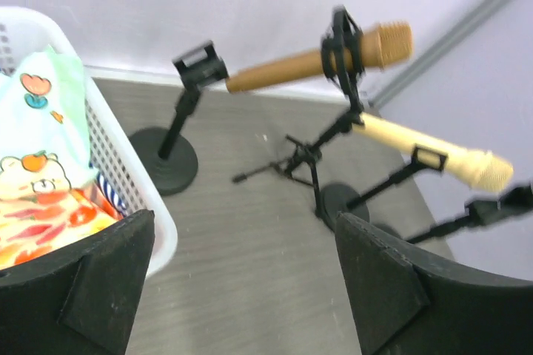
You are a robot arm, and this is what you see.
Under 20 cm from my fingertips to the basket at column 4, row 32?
no
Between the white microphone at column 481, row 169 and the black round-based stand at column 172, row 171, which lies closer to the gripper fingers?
the black round-based stand
